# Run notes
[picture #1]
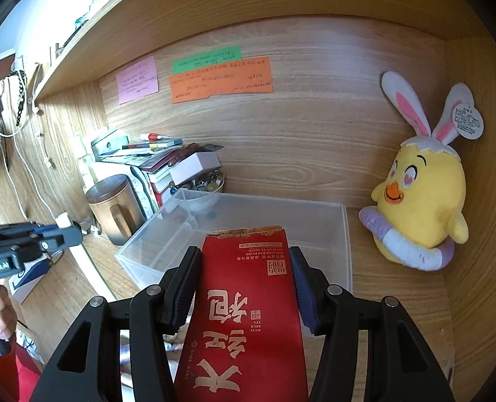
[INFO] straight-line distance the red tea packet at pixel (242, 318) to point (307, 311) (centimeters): 3.0
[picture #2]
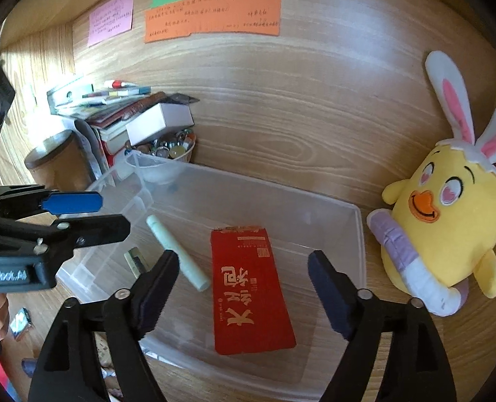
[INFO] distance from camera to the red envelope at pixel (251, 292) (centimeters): 14.4
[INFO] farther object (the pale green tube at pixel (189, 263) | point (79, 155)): point (79, 155)
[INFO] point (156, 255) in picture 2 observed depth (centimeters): 19.7
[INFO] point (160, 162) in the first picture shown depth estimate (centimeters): 34.7
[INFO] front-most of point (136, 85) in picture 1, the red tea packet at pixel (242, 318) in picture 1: red tea packet at pixel (242, 318) in picture 1
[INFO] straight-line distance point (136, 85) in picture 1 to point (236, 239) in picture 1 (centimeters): 45.2
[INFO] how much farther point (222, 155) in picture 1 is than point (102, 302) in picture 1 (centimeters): 33.4
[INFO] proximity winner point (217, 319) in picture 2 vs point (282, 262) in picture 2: point (217, 319) in picture 2
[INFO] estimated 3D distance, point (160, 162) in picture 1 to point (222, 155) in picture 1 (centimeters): 12.3
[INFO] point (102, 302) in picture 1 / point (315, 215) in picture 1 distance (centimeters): 26.1
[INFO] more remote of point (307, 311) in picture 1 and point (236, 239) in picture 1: point (236, 239) in picture 1
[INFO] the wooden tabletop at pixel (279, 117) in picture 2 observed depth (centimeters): 24.4
